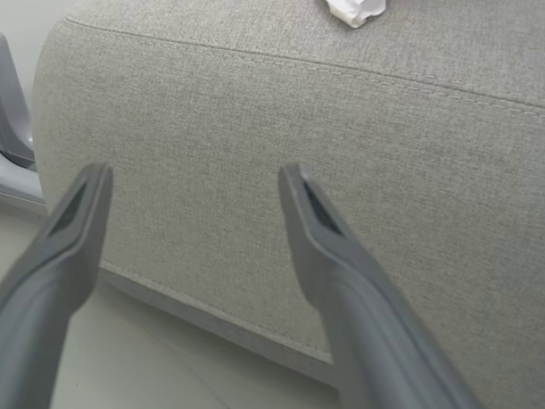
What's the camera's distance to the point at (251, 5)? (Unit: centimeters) 27.9
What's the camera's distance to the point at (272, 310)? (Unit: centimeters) 34.5
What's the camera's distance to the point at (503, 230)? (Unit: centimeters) 24.5
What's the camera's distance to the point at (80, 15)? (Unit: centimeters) 30.9
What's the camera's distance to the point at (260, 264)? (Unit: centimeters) 31.8
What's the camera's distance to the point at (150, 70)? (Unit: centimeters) 27.8
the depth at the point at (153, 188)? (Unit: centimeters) 31.4
